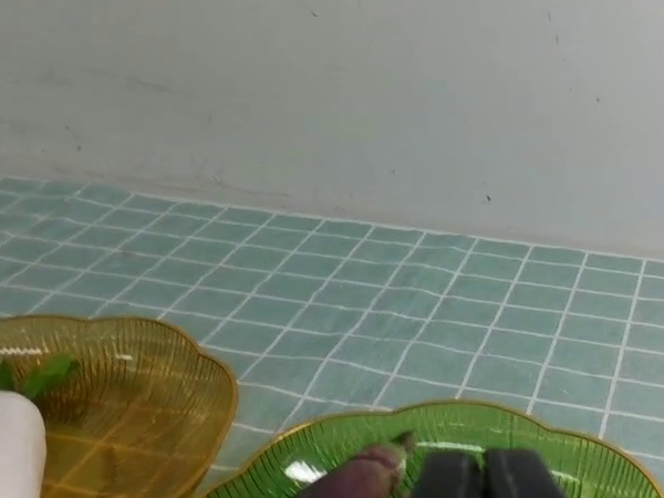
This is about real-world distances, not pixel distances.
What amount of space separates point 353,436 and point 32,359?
222 mm

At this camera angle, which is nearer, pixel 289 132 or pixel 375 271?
pixel 375 271

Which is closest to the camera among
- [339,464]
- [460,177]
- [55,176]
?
[339,464]

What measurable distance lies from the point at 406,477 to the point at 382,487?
24mm

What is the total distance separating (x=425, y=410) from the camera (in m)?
0.562

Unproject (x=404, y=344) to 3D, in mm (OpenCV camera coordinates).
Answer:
(51, 67, 702)

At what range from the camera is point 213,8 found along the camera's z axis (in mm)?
866

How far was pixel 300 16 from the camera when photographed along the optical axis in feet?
2.747

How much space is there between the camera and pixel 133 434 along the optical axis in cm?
62.2

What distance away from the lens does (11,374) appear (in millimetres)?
640

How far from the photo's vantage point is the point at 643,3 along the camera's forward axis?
0.722 metres

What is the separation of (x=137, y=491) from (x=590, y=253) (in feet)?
1.393

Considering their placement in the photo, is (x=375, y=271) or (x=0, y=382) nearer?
(x=0, y=382)

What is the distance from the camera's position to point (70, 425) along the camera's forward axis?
0.634 m

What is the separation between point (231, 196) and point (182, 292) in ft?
0.591

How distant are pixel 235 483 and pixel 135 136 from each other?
510 mm

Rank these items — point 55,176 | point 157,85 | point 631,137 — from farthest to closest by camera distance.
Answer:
1. point 55,176
2. point 157,85
3. point 631,137

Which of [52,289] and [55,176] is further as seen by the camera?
[55,176]

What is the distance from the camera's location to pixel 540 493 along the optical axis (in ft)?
0.327

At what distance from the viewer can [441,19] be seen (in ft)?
2.596

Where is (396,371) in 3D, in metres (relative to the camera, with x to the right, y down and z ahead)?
(0.043, 0.082, 0.672)

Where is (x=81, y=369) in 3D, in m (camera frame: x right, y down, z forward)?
(-0.155, 0.075, 0.652)

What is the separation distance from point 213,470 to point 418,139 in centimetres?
37.0
